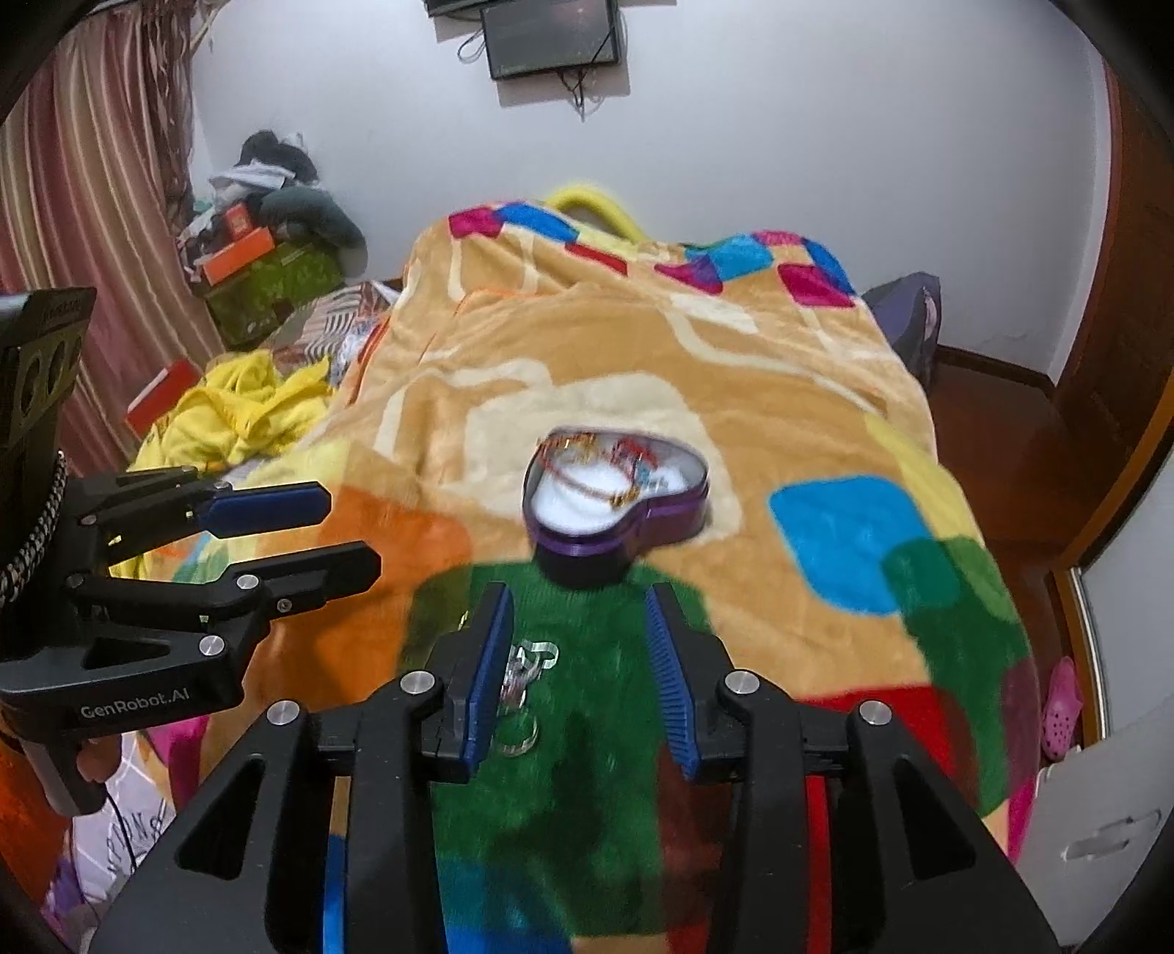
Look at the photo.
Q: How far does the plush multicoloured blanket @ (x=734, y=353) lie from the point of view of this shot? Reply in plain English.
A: That's 35.6 cm.
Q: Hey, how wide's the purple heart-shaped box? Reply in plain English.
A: Approximately 9.8 cm.
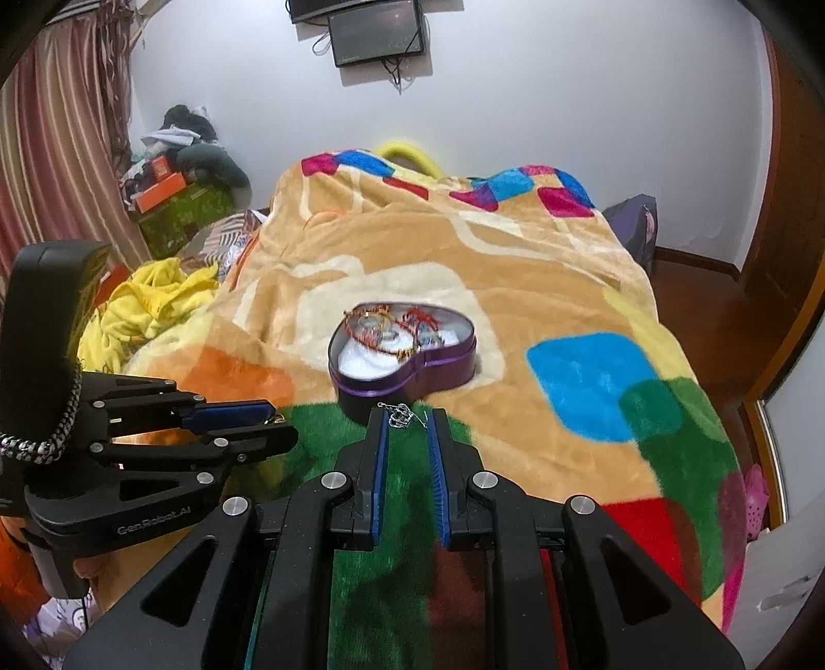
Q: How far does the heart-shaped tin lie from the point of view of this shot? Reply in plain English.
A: That's 19.7 cm.
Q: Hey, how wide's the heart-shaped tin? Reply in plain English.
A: Approximately 10.2 cm.
